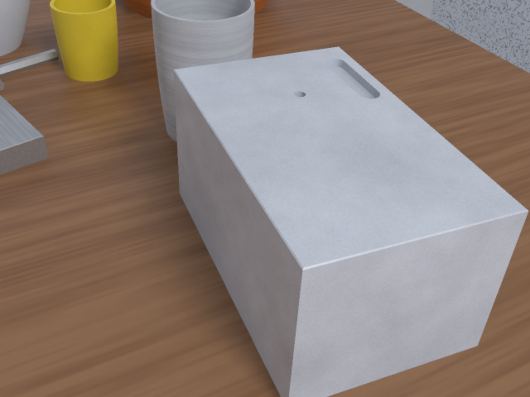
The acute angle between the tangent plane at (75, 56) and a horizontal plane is 85°.
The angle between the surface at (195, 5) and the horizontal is 89°.
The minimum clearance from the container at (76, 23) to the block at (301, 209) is 142 millimetres.
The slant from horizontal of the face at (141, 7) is 60°.
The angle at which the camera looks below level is 37°.
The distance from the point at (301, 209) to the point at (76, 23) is 264 millimetres.
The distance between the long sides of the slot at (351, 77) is 10 millimetres.
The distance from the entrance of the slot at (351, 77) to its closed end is 4 millimetres.
